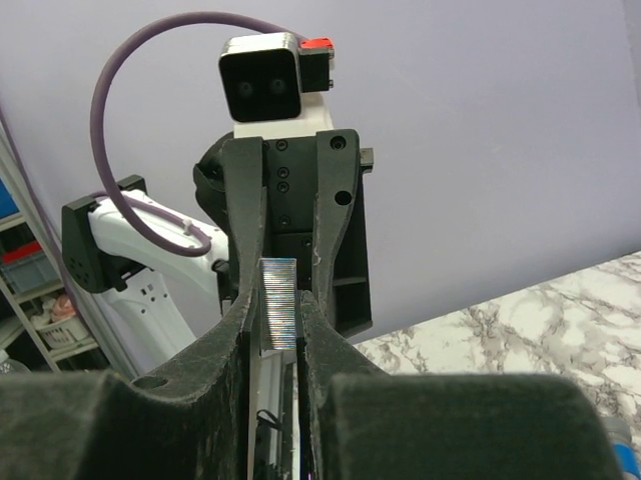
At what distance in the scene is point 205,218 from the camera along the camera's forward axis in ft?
2.516

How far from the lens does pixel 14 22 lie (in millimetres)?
652

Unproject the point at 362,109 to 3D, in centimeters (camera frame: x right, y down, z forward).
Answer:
(6.9, -21.9, 73.4)

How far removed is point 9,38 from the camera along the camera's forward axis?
2.160 ft

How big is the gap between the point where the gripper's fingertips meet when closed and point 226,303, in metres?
0.233

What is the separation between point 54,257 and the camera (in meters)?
0.758

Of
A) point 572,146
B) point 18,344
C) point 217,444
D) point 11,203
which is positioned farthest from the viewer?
point 18,344

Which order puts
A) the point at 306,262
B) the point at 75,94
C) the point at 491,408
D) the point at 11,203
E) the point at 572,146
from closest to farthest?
1. the point at 491,408
2. the point at 306,262
3. the point at 75,94
4. the point at 572,146
5. the point at 11,203

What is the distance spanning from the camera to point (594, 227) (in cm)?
83.1

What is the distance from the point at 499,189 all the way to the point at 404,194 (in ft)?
0.562

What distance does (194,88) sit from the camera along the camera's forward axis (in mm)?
702

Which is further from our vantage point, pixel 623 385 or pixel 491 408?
pixel 623 385

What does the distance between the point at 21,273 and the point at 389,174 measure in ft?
7.351

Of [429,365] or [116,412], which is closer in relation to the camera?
[116,412]

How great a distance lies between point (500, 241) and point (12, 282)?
2430 millimetres

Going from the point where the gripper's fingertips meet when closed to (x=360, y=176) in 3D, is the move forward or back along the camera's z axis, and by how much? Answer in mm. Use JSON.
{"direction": "forward", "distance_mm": 80}

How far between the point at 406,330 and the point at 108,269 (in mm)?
541

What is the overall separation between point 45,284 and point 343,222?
8.287 ft

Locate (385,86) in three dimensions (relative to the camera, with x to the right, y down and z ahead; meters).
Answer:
(0.106, -0.254, 0.724)

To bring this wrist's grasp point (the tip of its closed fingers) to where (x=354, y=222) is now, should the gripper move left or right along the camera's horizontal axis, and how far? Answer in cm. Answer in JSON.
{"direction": "right", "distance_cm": 3.0}

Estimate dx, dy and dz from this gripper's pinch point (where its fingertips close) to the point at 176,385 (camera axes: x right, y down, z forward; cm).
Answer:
(-1.0, 0.4, -7.9)

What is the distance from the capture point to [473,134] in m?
0.760

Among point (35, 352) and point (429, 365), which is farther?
point (35, 352)

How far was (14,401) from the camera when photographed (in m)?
0.031

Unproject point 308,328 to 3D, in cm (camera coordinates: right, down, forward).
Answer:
(-0.3, 2.1, 10.3)

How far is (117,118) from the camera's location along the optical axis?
0.709 m

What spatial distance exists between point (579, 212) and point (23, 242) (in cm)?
255.2
